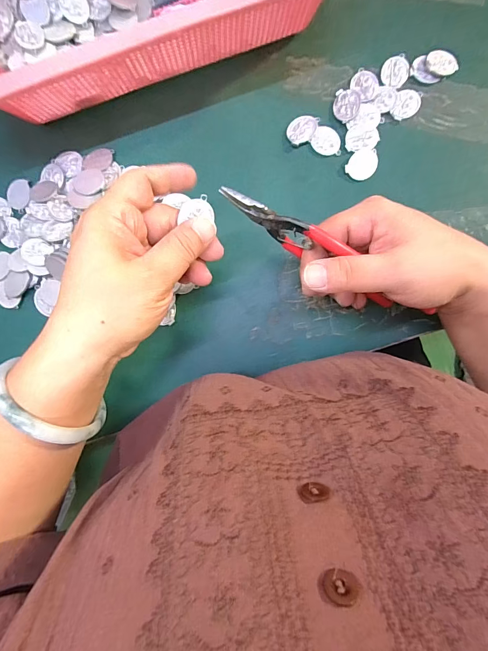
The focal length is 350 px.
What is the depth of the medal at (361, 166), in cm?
27.8
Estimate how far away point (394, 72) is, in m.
0.28
